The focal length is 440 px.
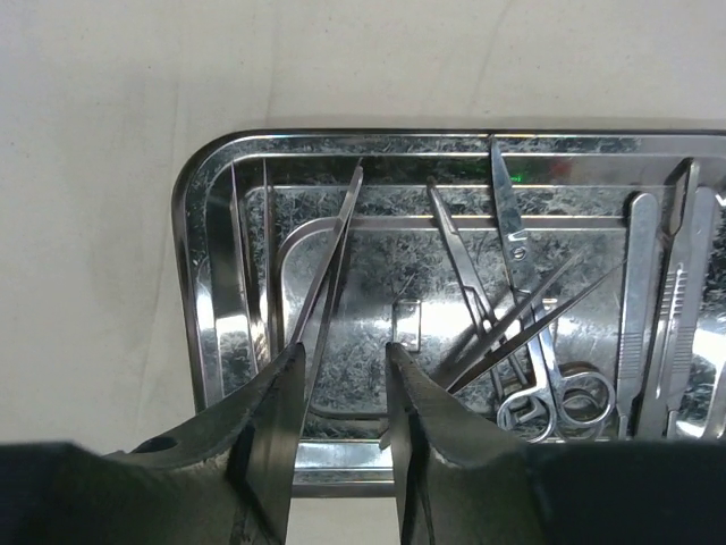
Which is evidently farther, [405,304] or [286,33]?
[405,304]

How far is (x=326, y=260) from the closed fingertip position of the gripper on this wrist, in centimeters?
5.0

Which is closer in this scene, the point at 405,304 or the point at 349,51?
the point at 349,51

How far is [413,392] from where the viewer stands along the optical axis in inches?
3.87

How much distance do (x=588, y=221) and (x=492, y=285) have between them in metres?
0.05

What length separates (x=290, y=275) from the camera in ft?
0.61

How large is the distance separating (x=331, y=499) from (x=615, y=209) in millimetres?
191

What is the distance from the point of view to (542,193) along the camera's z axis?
0.18 meters

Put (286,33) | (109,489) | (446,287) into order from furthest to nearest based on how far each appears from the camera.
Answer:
1. (446,287)
2. (286,33)
3. (109,489)

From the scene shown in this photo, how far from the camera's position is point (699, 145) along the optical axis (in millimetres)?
171

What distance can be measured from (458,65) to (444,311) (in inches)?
3.87

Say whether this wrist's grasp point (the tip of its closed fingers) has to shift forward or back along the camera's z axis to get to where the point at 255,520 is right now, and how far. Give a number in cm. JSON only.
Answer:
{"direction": "back", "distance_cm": 7.5}

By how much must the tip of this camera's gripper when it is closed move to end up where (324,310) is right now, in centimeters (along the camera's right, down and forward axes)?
(-1.1, -1.0, 4.3)

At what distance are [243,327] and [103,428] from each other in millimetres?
92

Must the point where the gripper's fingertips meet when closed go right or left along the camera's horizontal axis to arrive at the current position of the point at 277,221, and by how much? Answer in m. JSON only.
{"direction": "left", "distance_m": 0.030}

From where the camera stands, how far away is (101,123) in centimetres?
17.2

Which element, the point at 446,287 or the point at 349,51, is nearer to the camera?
the point at 349,51

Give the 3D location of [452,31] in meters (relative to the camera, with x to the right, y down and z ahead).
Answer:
(0.030, -0.091, 0.163)

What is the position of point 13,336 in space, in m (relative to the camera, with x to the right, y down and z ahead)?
(-0.162, 0.027, 0.199)

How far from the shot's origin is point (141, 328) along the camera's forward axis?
0.20 meters

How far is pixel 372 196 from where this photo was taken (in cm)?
17.9

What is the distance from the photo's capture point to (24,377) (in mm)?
204

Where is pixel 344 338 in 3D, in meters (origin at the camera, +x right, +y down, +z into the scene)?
(-0.012, 0.028, 0.195)

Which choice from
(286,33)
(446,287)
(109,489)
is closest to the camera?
(109,489)

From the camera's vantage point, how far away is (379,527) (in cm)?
22.8

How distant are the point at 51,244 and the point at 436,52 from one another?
177 millimetres

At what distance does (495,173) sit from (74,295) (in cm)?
18.7
